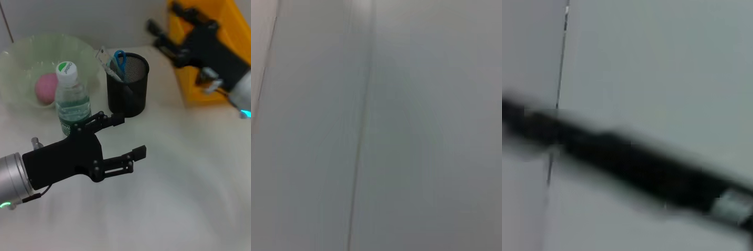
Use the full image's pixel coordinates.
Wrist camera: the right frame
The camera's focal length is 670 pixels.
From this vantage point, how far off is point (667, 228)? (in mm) roughly 801 millimeters
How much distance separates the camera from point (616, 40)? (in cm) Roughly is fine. roughly 83 centimeters
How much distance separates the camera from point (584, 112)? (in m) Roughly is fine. roughly 0.84 meters
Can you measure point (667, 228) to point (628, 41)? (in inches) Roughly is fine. roughly 9 inches
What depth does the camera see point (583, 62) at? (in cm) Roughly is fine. roughly 84 centimeters
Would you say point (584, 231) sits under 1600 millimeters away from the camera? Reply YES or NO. YES
